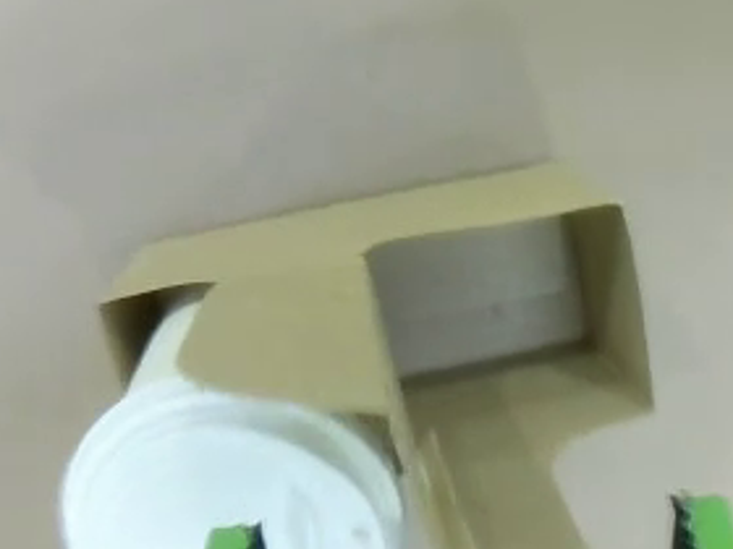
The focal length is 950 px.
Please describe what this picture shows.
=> A brown cardboard carrier rests on a pale surface with a white lidded cup in its left compartment and an empty compartment on the right, while green-tipped gripper fingers appear at the bottom edge.
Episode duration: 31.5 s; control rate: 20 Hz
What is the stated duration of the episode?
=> The stated duration of the episode is 31.5 s.
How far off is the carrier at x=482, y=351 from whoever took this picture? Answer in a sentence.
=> The range from the camera to the carrier at x=482, y=351 is 40.9 cm.
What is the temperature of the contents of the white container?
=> The temperature cannot be determined from the photo.
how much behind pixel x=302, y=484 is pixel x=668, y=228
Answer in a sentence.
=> Compared with pixel x=302, y=484, pixel x=668, y=228 is farther from the lens by 19.9 cm.
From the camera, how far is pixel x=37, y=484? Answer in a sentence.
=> The estimated depth of pixel x=37, y=484 from the camera is 41.0 cm.
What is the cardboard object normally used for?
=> Holding and carrying drinks.
